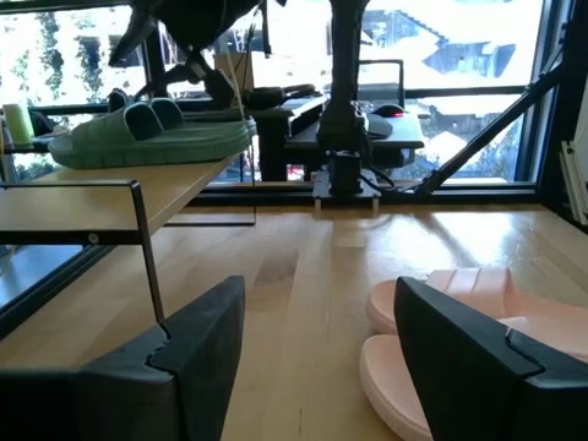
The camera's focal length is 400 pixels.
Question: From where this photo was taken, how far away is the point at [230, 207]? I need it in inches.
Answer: 31.6 inches.

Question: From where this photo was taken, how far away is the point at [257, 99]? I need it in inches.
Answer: 41.7 inches.

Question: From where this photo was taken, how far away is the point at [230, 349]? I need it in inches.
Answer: 3.4 inches.

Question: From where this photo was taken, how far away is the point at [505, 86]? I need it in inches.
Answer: 99.5 inches.

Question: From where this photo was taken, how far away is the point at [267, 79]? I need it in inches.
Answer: 47.6 inches.

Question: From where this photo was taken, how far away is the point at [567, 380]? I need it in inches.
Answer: 2.3 inches.

